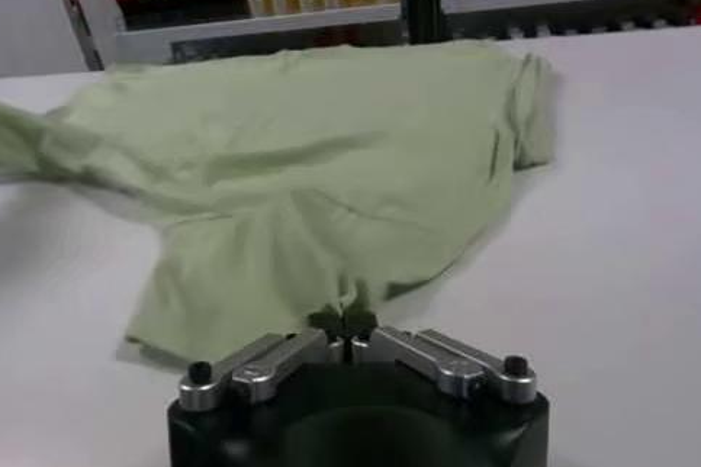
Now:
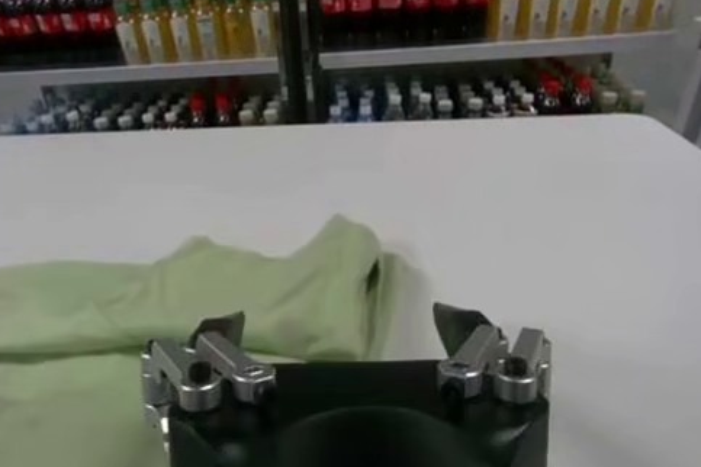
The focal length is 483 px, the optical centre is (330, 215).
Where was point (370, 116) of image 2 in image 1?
hidden
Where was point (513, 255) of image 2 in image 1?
[693, 146]
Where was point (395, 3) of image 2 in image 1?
out of view
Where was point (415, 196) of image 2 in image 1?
[574, 98]
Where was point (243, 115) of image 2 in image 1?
hidden
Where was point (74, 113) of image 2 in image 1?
hidden
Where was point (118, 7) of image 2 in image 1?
out of view
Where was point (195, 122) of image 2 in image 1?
hidden
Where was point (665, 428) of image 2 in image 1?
out of view
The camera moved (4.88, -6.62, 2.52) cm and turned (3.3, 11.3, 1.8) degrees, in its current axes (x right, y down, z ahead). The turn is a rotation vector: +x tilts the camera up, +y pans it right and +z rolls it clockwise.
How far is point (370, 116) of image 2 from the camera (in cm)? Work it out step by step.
In image 1: hidden, so can't triangulate
Depth by eye: about 136.3 cm
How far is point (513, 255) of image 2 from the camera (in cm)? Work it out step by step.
In image 1: (693, 146)
Lens distortion: small
With the camera's turn undone = (693, 146) rotated by (-3.3, -11.3, -1.8) degrees = (558, 172)
Parallax in y = 172 - 255 = -83 px
Pixels from centre = 172 - 215 = -43 px
Depth = (focal length * move down - pixels from centre * move ahead) / parallax = (483 * (-6.62) - (-43) * 2.52) / (-83) = (-3197.46 - (-108.36)) / (-83) = -3089.1 / (-83) = 37.2 cm
